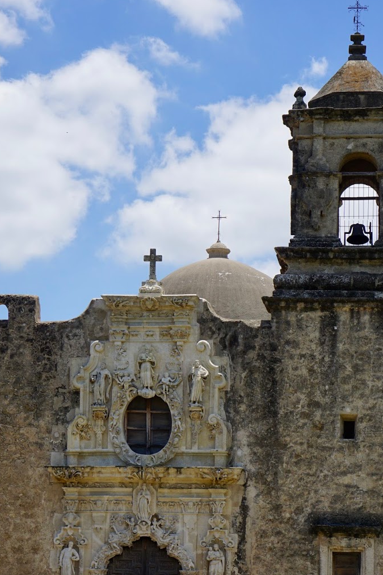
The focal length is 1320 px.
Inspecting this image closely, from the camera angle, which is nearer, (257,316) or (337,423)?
(337,423)

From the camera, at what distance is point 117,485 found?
25296 millimetres

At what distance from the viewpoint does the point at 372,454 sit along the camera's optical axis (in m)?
24.9

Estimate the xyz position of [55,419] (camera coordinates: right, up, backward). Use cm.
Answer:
(-269, -260, -2589)

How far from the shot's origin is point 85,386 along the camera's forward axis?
25761 mm

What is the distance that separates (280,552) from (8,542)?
5325 millimetres

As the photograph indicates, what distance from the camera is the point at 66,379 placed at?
26046 millimetres

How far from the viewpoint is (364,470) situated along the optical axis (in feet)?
81.4

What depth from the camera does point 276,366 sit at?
25.4 m

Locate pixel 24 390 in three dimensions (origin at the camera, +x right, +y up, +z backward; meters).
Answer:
(-3.34, -2.06, -26.19)

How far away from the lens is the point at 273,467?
25.0m

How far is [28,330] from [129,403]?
2.64m

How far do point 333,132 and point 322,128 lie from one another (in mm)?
245

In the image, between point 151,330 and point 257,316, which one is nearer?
point 151,330

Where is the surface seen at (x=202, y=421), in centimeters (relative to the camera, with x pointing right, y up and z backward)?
(21, -258, -2525)

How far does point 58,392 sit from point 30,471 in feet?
5.42

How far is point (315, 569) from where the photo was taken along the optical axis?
24.5 m

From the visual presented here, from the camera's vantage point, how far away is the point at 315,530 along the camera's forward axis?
24.5m

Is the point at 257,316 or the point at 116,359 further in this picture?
the point at 257,316

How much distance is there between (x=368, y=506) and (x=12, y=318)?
805cm

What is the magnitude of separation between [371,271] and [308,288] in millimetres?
1313
